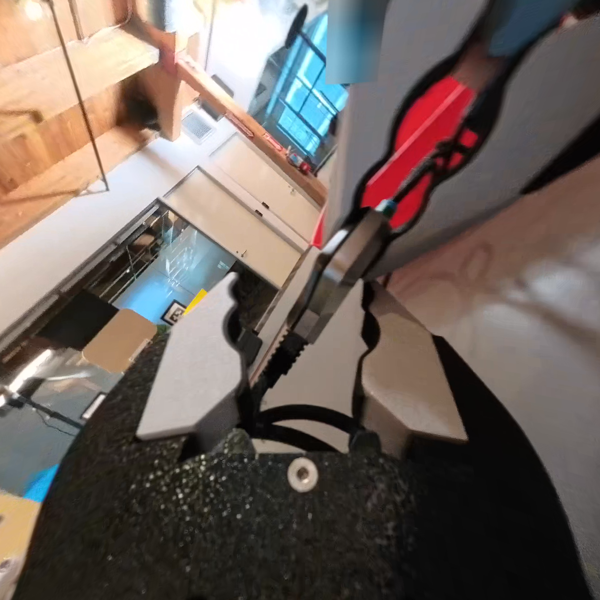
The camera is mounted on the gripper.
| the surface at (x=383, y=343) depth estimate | 86 millimetres. |
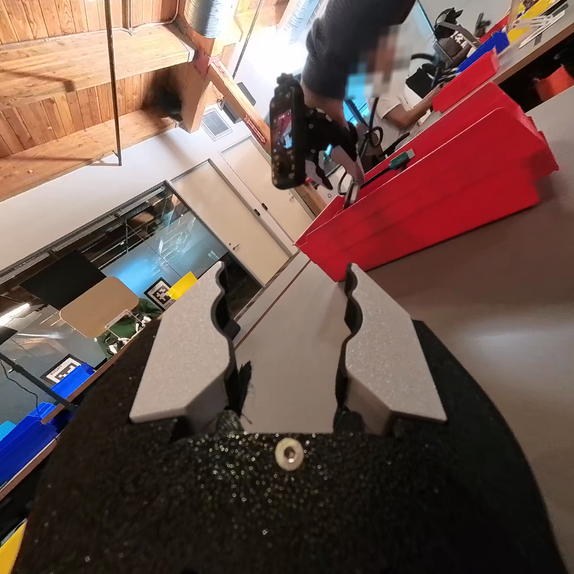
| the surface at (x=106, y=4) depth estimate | 1863 millimetres. |
